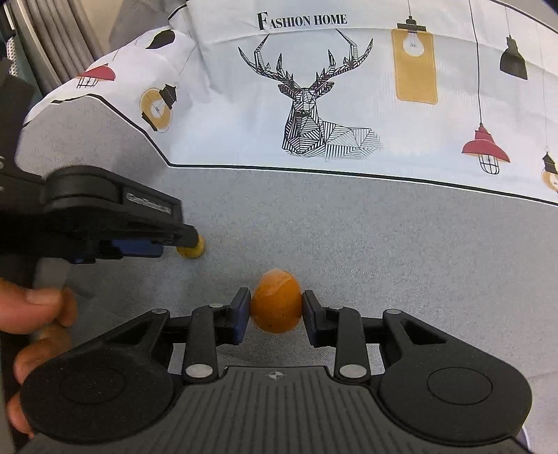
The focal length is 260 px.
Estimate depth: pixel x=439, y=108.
26.5 cm
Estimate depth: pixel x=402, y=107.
28.2 cm
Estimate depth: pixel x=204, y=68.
34.5 cm
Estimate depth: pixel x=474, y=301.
16.9 cm
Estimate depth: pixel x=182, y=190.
30.1 cm
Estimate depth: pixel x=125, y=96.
24.8 cm
